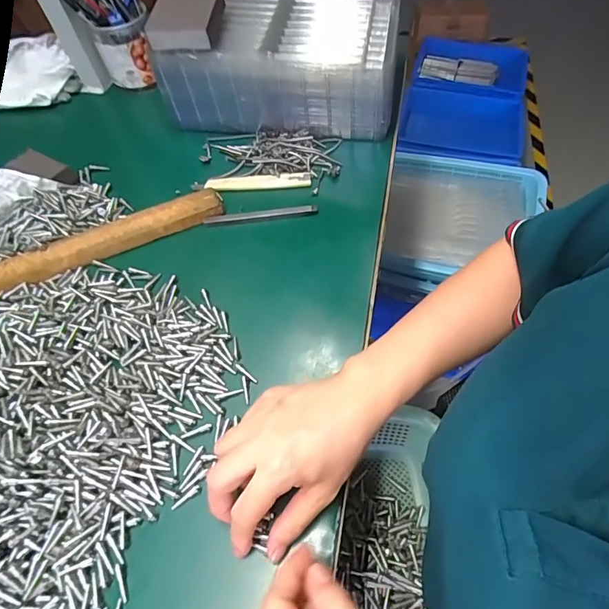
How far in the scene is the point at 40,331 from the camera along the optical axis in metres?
0.409

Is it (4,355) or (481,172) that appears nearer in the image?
(4,355)

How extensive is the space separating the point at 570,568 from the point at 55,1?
0.704 meters

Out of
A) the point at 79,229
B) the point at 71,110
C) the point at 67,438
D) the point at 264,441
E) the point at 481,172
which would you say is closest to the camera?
the point at 264,441

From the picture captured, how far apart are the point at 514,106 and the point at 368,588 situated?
145.2 cm

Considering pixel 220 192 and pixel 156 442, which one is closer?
pixel 156 442

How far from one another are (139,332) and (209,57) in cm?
30.5

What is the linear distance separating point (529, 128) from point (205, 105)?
149.8 cm

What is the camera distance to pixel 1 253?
47.1cm

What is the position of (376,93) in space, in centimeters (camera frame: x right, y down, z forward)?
(8.1, -23.5, 47.1)

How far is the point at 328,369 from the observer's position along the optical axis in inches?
15.07

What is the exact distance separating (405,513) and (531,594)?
0.903 feet

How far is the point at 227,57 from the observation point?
473 millimetres

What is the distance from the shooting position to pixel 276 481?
0.936ft

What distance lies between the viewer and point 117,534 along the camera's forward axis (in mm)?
331

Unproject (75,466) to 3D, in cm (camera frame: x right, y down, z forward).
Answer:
(-17.1, 12.2, 34.9)

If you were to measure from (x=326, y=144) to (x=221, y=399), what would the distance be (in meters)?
0.336

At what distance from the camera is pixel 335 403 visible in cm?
31.2

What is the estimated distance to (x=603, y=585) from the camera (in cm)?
15.9

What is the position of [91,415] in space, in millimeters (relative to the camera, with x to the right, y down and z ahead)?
(-172, 90, 373)

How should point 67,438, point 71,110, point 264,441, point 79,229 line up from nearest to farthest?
point 264,441 → point 67,438 → point 79,229 → point 71,110

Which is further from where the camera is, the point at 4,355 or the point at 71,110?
the point at 71,110

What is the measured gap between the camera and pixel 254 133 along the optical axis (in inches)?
21.61
